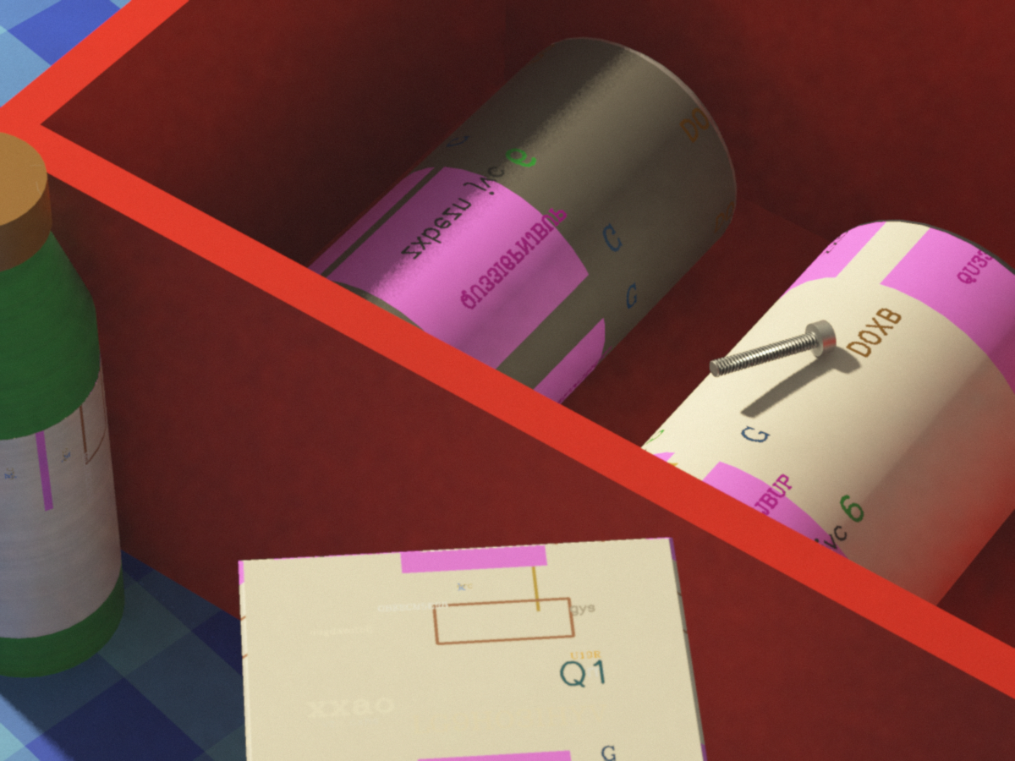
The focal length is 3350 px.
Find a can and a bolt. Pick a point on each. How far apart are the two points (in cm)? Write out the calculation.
Can: pixel (549, 216), depth ≈ 79.7 cm
Bolt: pixel (811, 340), depth ≈ 74.8 cm
Difference in the image plane ≈ 6.5 cm
Depth difference = 79.7 − 74.8 = 4.9 cm
Total distance = √(difference in the image plane² + depth difference²) = √(6.5² + 4.9²) = 8.1 cm
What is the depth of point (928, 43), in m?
0.815
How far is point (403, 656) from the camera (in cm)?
54.3
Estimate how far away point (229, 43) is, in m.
0.788
